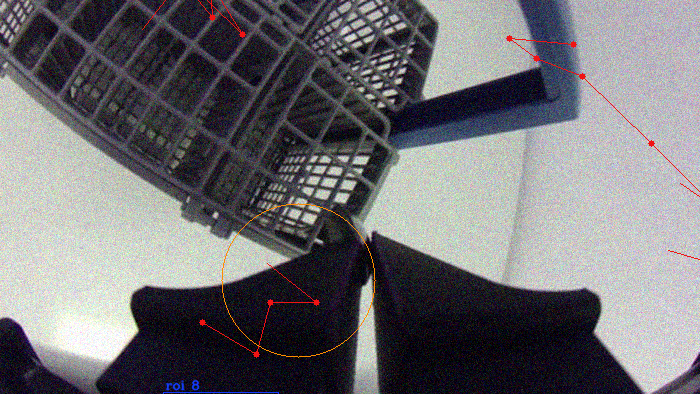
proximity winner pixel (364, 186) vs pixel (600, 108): Pixel (364, 186)
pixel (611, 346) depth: 12 inches
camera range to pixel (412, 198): 13 inches
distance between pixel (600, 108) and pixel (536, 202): 7 inches
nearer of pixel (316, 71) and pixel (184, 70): Pixel (316, 71)
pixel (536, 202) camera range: 19 inches
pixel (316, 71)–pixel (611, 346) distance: 19 inches
